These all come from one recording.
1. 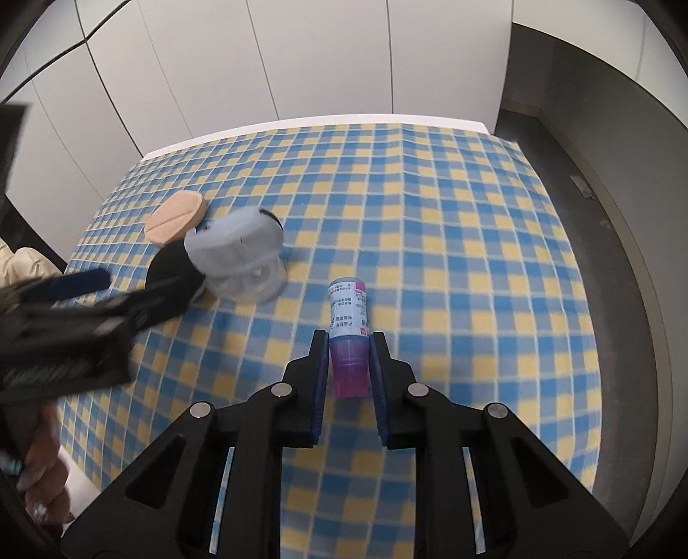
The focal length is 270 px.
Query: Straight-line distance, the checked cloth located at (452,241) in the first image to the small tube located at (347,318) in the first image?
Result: Approximately 8.1 cm.
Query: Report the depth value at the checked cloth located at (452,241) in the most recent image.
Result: It's roughly 15.0 cm from the lens.
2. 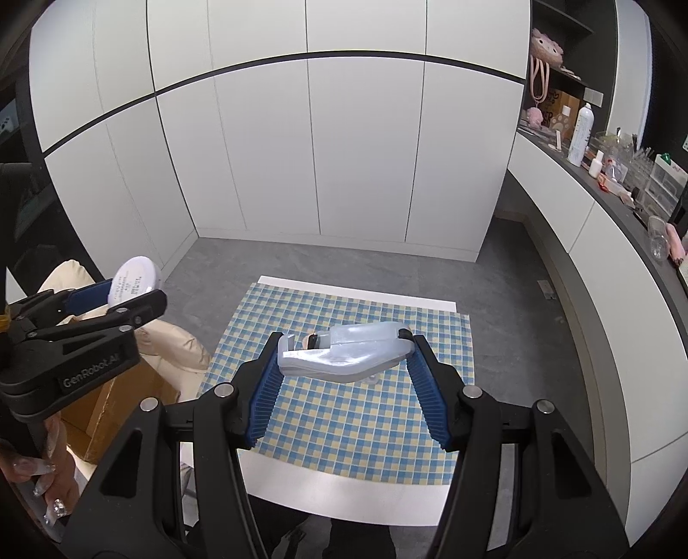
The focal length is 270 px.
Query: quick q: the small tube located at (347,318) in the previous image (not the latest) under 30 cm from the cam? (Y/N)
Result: Y
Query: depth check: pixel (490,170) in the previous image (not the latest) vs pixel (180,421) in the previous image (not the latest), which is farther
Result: It would be pixel (490,170) in the previous image (not the latest).
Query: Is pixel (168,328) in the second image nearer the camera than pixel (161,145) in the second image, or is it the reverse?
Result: Pixel (168,328) in the second image is closer to the camera.
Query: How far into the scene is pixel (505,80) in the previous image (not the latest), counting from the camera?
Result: Its depth is about 102.5 cm.
